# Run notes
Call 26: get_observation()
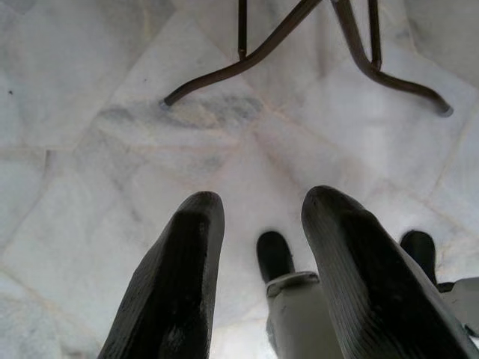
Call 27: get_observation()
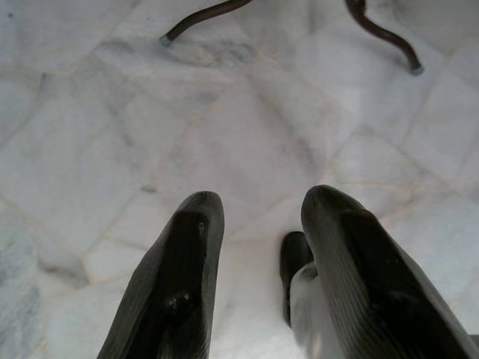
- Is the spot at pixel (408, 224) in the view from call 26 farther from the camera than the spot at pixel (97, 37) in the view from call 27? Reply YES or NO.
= NO
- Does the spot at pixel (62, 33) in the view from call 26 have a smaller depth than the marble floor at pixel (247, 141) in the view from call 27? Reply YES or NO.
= NO
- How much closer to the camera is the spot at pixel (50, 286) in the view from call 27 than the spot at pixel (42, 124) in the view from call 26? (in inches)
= 4.4
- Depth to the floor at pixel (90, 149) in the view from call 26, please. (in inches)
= 29.1
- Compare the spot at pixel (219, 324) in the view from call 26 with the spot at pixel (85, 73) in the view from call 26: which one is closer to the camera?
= spot at pixel (219, 324) in the view from call 26
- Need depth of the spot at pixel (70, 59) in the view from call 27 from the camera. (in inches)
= 31.7
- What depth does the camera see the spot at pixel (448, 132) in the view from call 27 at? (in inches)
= 29.9
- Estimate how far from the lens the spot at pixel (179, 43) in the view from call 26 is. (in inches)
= 30.2
